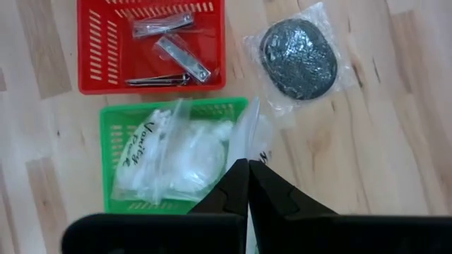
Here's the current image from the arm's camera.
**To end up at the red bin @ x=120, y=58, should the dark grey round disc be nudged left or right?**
left

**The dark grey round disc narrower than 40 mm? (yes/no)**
no

